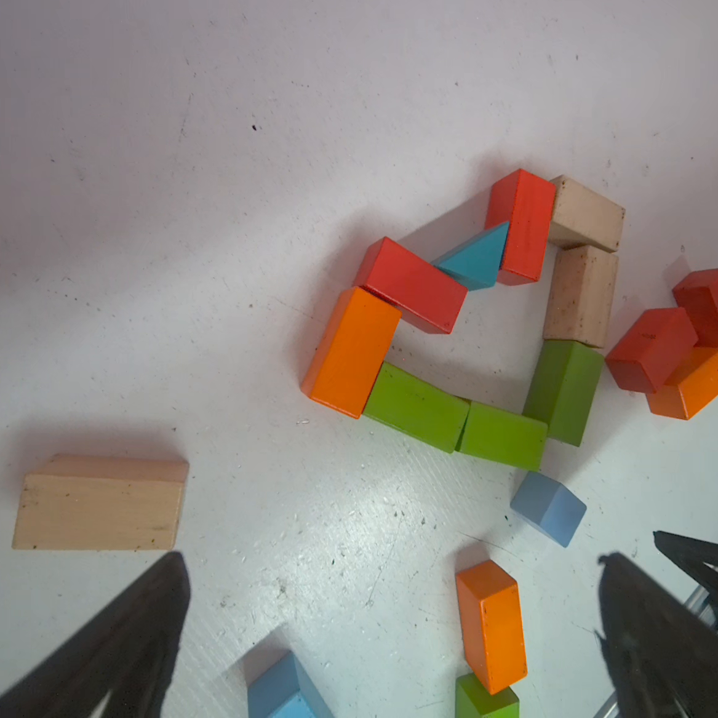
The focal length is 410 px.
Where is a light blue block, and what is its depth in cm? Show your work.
Pixel: (547, 504)
Edge pixels: (535, 527), (563, 485)
Size in the image = √((563 - 535)² + (527 - 485)²) = 50 px
Real size ≈ 3.1 cm
Depth = focal length × real size / size in the image = 410 × 3.1 / 50 = 25.4 cm
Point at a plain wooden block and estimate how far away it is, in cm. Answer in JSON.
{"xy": [99, 504], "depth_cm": 17.5}
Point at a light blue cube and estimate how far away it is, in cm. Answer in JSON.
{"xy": [284, 696], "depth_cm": 20.9}
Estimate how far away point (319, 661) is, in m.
0.238
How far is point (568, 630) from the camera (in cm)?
30.5
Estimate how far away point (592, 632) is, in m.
0.314
